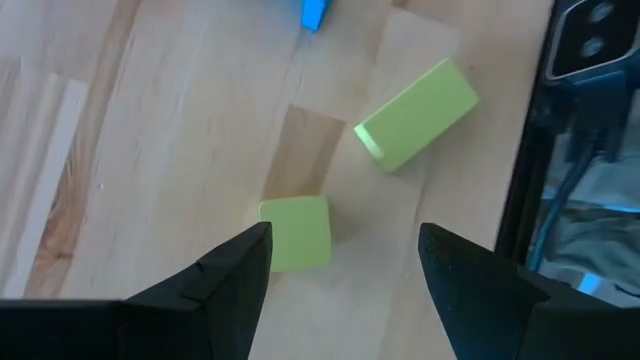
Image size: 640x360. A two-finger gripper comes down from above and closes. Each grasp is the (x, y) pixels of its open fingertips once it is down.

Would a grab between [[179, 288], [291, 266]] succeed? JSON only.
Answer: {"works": false, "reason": "finger_hits_object"}

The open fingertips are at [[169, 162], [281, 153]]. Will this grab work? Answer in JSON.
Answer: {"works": false, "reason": "misses"}

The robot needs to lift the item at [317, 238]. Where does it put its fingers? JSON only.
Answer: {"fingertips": [[238, 233], [346, 226]]}

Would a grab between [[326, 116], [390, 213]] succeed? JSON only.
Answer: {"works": false, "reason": "misses"}

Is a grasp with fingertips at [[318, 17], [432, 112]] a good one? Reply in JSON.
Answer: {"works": false, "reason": "finger_hits_object"}

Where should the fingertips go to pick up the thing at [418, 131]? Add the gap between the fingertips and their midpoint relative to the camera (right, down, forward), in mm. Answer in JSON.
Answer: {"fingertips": [[383, 77], [442, 156]], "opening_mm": 52, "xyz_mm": [48, -34, 169]}

